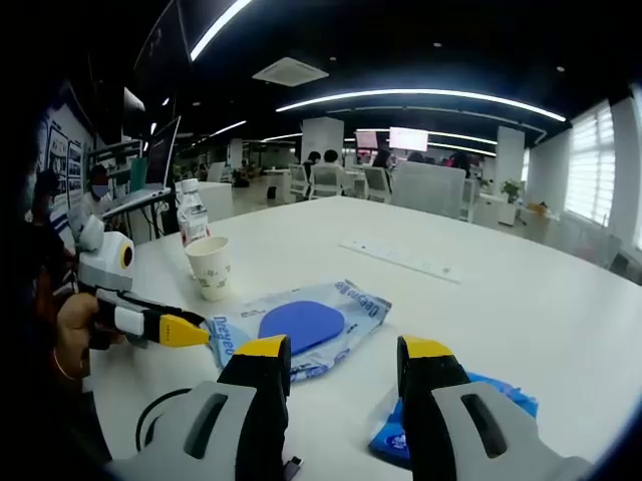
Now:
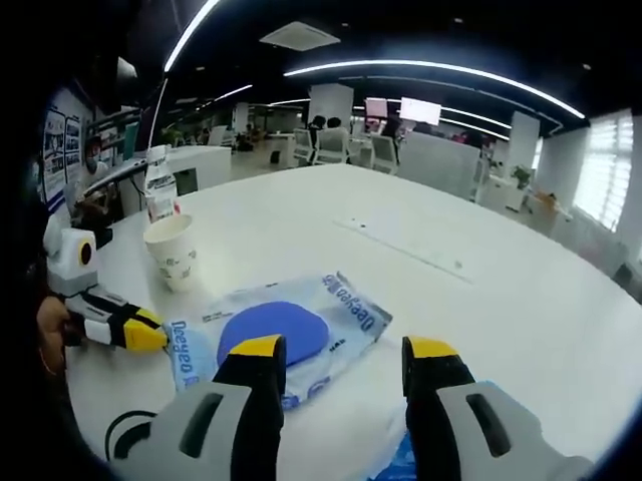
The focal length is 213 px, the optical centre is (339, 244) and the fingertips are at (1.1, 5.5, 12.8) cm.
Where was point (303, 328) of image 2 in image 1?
[324, 318]
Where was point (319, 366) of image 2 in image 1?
[339, 344]
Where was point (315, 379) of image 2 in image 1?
[338, 351]
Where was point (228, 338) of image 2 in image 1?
[264, 329]
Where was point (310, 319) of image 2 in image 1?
[329, 312]
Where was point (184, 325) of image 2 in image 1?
[224, 319]
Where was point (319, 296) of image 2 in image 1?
[334, 296]
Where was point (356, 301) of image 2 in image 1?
[363, 296]
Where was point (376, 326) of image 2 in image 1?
[380, 312]
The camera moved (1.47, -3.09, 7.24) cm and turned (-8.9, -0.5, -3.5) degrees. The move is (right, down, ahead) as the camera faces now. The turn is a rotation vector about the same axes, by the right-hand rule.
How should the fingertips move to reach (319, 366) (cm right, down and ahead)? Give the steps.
In image 1: (339, 344)
Lens distortion: too large to triangulate
Estimated depth ≈ 15.9 cm
Right of the camera ≈ -1.7 cm
Down from the camera ≈ 10.4 cm
From the fingertips = (right, down, depth) - fingertips = (-1.7, 10.4, 15.9) - (1.1, 5.5, 12.8) = (-2.8, 4.9, 3.1) cm
Between the fingers? no
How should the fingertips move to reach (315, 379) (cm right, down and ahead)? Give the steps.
In image 1: (338, 351)
Lens distortion: too large to triangulate
Estimated depth ≈ 14.7 cm
Right of the camera ≈ -1.9 cm
Down from the camera ≈ 11.0 cm
From the fingertips = (right, down, depth) - fingertips = (-1.9, 11.0, 14.7) - (1.1, 5.5, 12.8) = (-3.0, 5.5, 1.9) cm
Between the fingers? no
